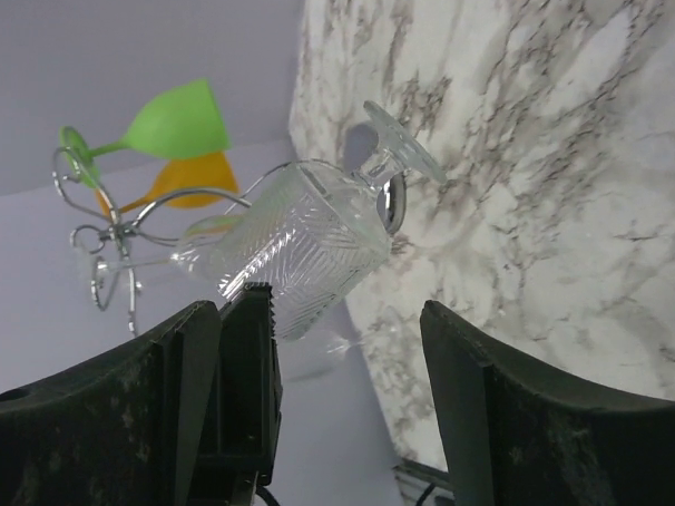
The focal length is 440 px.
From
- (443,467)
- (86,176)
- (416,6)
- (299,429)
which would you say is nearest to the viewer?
(416,6)

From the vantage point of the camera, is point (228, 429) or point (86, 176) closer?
point (228, 429)

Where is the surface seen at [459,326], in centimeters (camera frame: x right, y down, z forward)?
(3.2, 1.9, 11.4)

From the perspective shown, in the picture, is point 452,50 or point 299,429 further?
point 299,429

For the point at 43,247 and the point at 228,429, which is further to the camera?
the point at 43,247

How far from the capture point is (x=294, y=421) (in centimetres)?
82.4

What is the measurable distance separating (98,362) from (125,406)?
14 mm

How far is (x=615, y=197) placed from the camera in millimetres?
257

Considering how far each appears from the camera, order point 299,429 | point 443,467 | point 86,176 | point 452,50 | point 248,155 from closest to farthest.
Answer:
point 452,50, point 86,176, point 443,467, point 299,429, point 248,155

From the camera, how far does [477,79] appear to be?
34.6cm

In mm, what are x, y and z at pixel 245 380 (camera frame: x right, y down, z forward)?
(-44, 60, 206)

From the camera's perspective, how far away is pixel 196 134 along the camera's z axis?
0.486 meters

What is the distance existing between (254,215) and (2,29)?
23.49 inches

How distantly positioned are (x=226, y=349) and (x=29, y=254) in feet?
2.774

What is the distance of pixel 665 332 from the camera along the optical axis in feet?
0.813

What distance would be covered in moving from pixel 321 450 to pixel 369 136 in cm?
59.1

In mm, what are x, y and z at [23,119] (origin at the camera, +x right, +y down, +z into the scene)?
(-520, -221, 713)

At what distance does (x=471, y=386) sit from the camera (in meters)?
0.094

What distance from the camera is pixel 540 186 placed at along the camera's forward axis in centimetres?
31.0

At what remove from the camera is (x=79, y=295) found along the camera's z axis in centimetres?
83.3

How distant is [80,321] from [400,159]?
32.19 inches

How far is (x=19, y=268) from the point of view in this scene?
83.1cm

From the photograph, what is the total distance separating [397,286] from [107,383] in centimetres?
53.8
